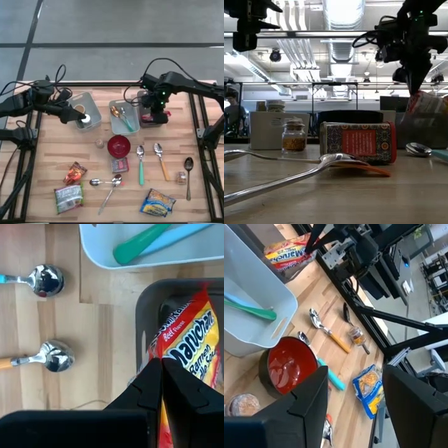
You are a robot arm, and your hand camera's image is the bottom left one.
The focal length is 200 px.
**Question:** distance camera the point at (60, 404)
(A) 116.6 cm
(B) 29.0 cm
(C) 58.2 cm
**Answer:** (B) 29.0 cm

**Question:** distance camera the point at (203, 245)
(A) 19.8 cm
(B) 4.5 cm
(C) 9.5 cm
**Answer:** (A) 19.8 cm

**Question:** distance camera the point at (111, 391)
(A) 16.0 cm
(B) 43.4 cm
(C) 26.4 cm
(D) 71.4 cm
**Answer:** (C) 26.4 cm

